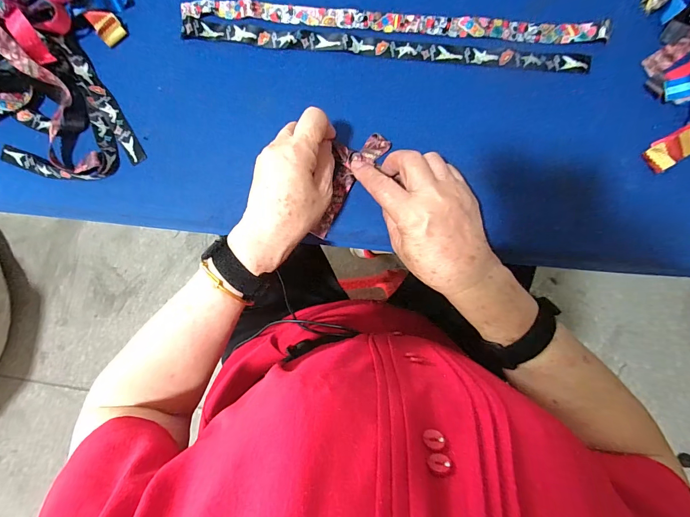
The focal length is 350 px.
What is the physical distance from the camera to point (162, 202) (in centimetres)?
38.1

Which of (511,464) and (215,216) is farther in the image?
(215,216)

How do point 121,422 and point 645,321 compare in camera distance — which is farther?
point 645,321

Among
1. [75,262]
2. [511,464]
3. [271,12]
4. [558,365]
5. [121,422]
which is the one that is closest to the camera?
[511,464]

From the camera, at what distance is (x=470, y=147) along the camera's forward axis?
39.2cm

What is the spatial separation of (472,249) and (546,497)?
19.4 cm

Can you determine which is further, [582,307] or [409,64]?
[582,307]

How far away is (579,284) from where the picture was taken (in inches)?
44.85

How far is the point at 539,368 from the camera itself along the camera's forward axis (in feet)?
1.066

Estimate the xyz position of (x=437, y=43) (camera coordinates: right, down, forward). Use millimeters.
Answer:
(97, -230, 385)

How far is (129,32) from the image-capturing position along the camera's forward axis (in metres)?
0.377

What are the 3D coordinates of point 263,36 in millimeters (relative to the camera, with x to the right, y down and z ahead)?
(-89, -240, 377)

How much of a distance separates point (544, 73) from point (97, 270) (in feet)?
4.237

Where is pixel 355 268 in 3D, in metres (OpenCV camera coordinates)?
(0.030, 0.032, 1.111)

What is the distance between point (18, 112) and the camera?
0.361m

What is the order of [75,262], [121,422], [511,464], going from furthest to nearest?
1. [75,262]
2. [121,422]
3. [511,464]

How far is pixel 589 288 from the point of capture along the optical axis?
113.6 cm

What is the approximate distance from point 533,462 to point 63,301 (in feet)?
4.528

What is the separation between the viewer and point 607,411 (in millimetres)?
318

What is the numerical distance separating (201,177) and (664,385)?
1494 millimetres

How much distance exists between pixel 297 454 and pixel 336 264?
0.936 metres

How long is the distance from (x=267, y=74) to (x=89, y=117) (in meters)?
0.202

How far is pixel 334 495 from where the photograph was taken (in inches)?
6.43
